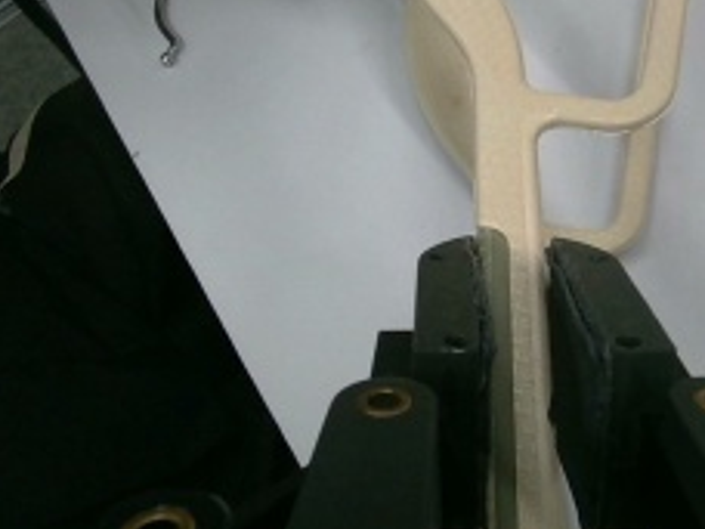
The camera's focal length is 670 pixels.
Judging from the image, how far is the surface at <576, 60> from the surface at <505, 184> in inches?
3.4 inches
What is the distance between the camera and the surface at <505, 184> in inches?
3.7 inches
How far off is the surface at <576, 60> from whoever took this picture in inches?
6.4 inches
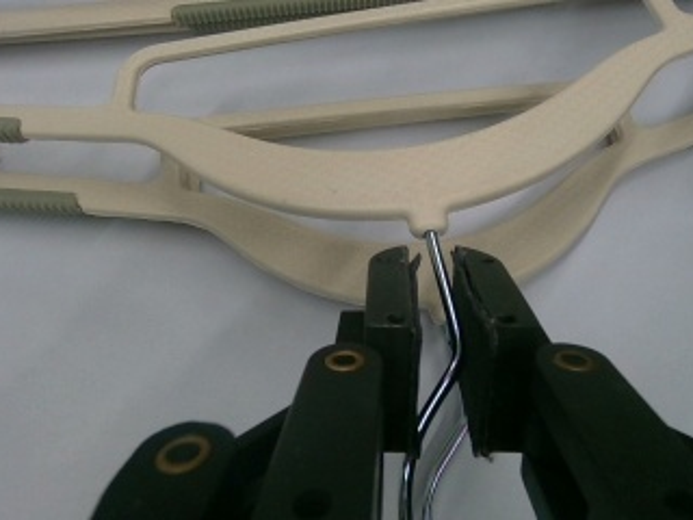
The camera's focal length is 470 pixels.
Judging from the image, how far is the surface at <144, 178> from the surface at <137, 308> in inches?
1.7 inches
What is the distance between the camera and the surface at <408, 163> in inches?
3.4 inches
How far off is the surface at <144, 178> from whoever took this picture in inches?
6.2 inches
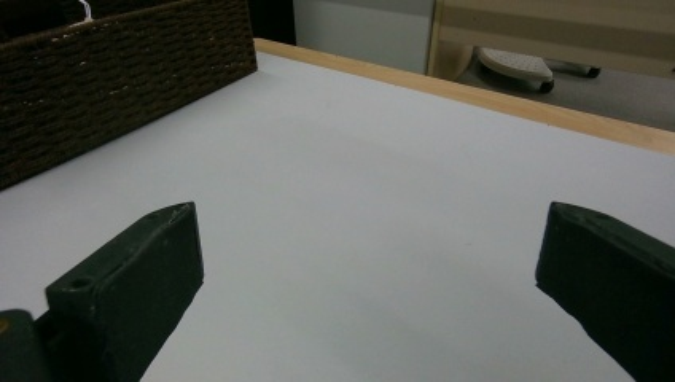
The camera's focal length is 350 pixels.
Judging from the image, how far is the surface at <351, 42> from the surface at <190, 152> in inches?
56.0 inches
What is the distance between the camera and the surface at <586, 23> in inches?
45.0 inches
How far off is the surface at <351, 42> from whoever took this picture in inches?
64.1 inches
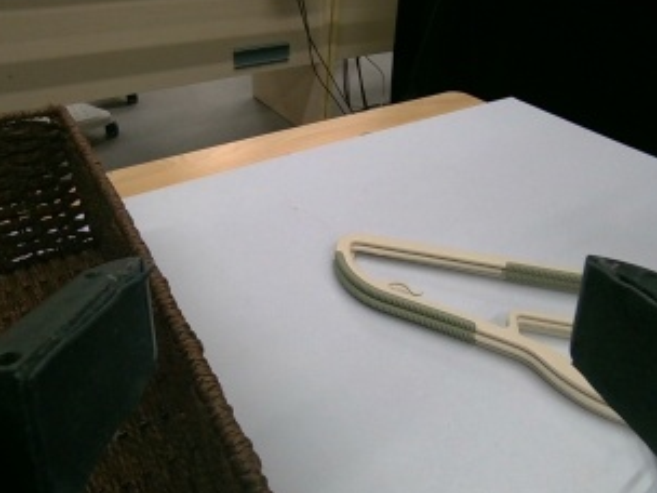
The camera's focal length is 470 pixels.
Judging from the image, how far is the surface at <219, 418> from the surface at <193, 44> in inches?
59.4 inches
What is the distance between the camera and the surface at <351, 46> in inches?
69.1 inches
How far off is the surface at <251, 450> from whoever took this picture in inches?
5.2 inches
